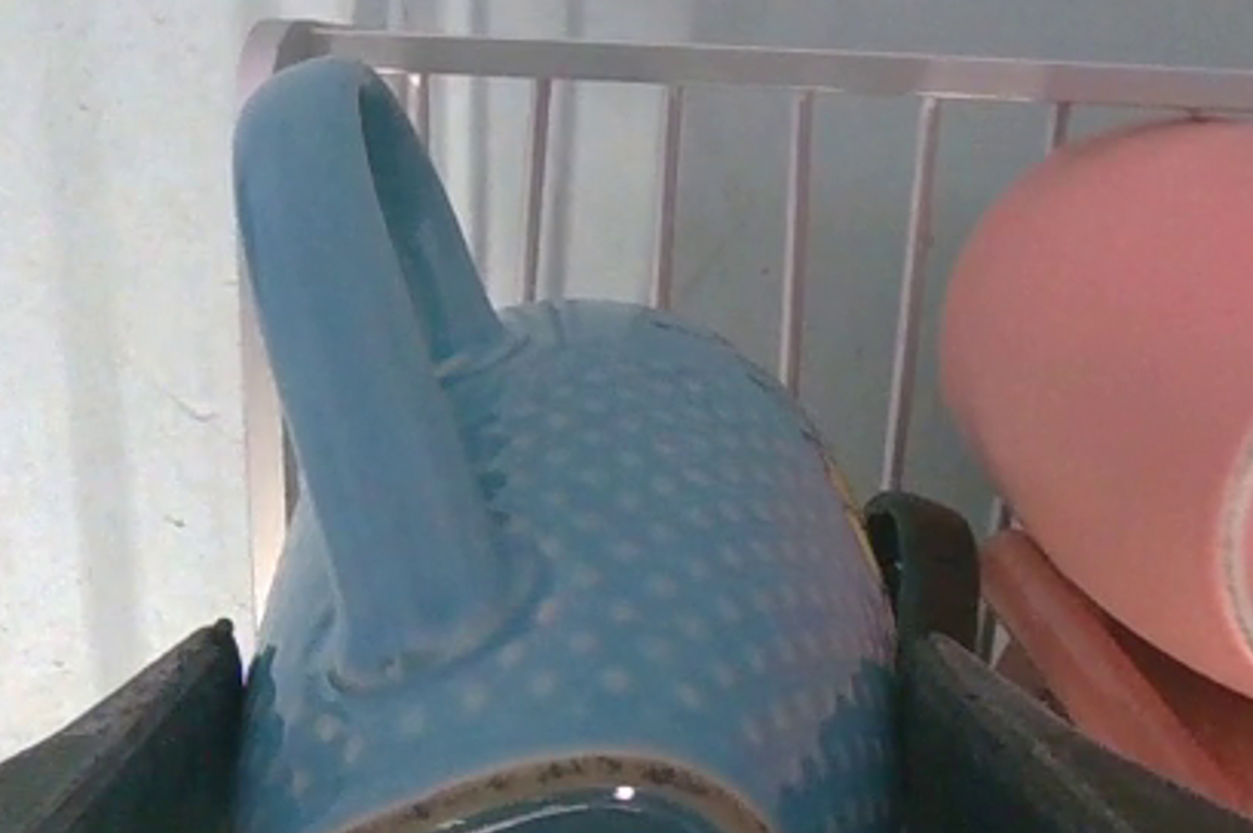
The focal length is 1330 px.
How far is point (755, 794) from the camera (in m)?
0.107
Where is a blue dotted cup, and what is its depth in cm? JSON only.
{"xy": [568, 659], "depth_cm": 10.9}
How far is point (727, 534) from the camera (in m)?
0.125
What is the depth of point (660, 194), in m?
0.290
